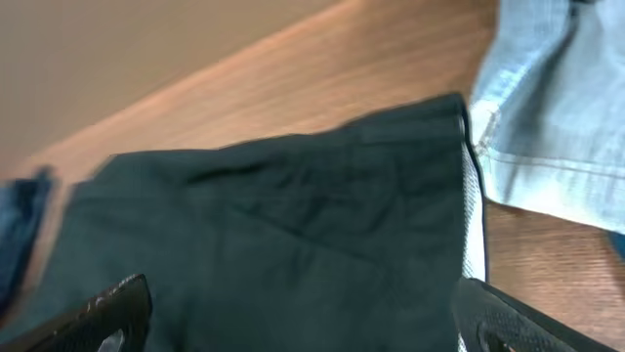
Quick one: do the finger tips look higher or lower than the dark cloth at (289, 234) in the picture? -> Lower.
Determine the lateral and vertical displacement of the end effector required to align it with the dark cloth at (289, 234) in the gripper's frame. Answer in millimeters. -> Left: 16 mm, down: 66 mm.
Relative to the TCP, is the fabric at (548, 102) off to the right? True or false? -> True.
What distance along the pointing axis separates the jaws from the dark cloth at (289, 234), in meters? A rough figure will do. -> Roughly 0.12 m.
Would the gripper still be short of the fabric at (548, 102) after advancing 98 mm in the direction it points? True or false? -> True.
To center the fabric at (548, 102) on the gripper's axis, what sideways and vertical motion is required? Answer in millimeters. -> Right: 150 mm, up: 31 mm.
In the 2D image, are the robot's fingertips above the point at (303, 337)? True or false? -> True.
